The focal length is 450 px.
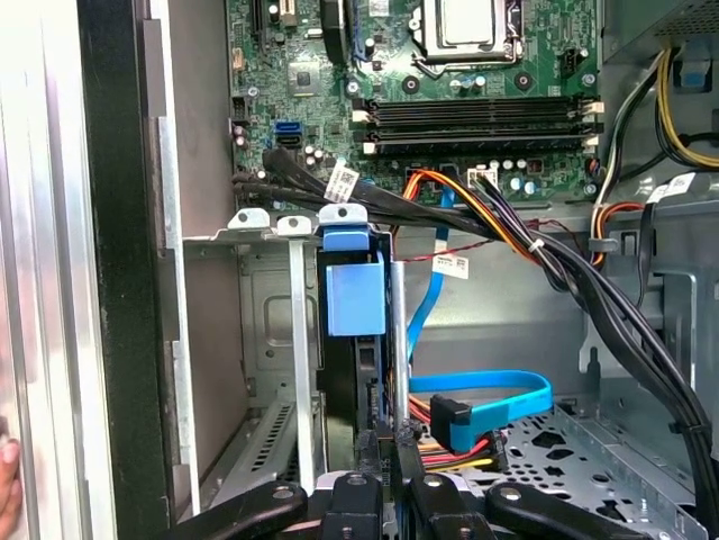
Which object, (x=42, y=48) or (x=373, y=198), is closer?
(x=373, y=198)

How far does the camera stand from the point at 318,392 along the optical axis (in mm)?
172

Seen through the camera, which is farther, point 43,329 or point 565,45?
point 43,329

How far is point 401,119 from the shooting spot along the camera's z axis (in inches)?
11.26

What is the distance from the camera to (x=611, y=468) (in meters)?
0.234

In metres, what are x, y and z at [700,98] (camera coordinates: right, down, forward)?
(0.236, -0.122, 0.304)

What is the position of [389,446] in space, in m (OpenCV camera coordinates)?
(0.011, 0.059, 0.155)

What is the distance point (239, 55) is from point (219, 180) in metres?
0.089

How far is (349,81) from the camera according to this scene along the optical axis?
0.293m

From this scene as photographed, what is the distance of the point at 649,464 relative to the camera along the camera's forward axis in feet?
0.793

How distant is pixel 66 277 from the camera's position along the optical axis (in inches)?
12.71

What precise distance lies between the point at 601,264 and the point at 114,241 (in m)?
0.264

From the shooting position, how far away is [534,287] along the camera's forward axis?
0.321m

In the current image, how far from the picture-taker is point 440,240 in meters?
0.261

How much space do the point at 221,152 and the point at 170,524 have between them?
0.675 feet

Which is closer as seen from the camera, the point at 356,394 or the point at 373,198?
the point at 356,394

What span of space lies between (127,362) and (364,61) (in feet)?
0.777

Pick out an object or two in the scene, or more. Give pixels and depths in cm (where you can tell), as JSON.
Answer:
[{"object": "disk", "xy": [370, 377], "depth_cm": 17.0}, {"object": "flat blue cable", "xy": [526, 403]}]
